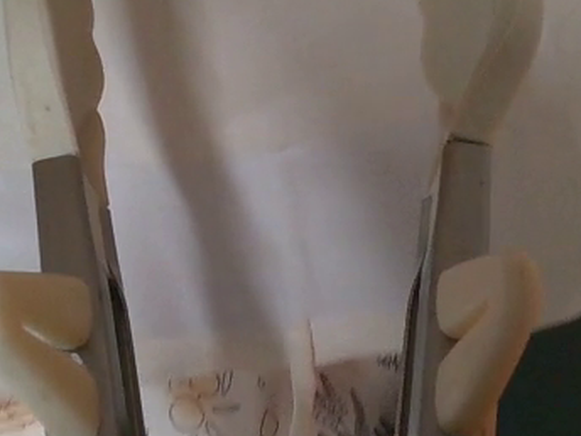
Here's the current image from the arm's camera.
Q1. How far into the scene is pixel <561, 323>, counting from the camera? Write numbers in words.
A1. eight inches

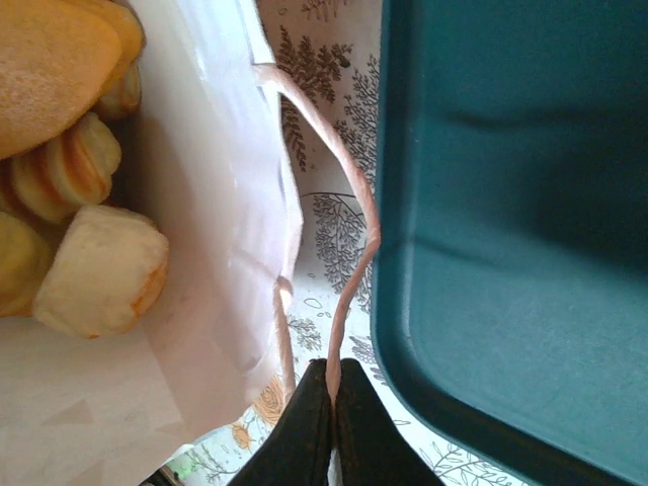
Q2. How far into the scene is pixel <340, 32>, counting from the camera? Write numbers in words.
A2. six inches

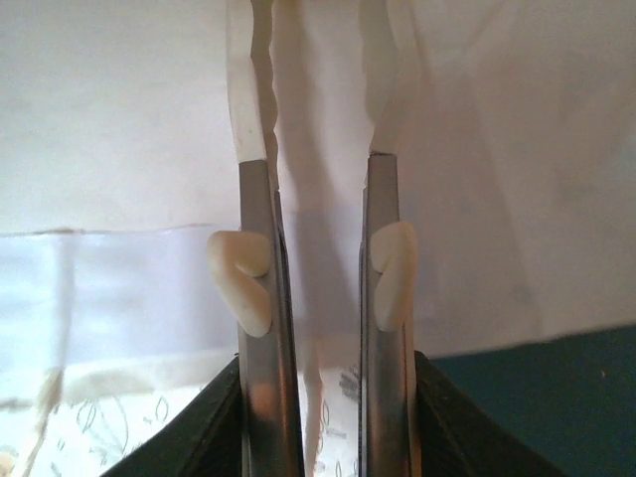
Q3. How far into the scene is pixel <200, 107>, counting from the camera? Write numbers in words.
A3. seven inches

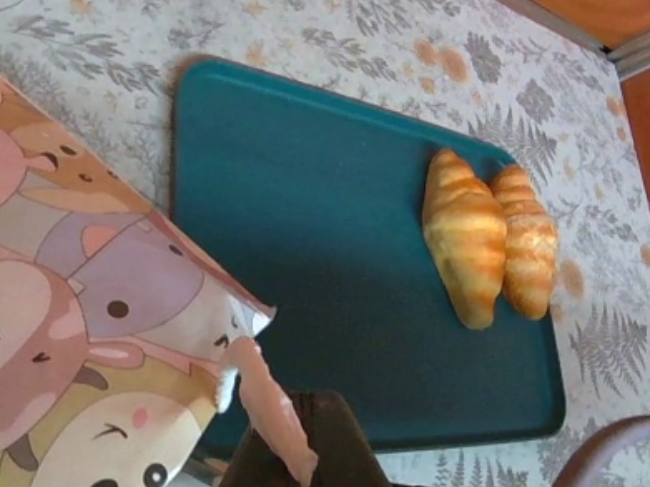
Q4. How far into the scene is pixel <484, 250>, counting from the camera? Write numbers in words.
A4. twenty-one inches

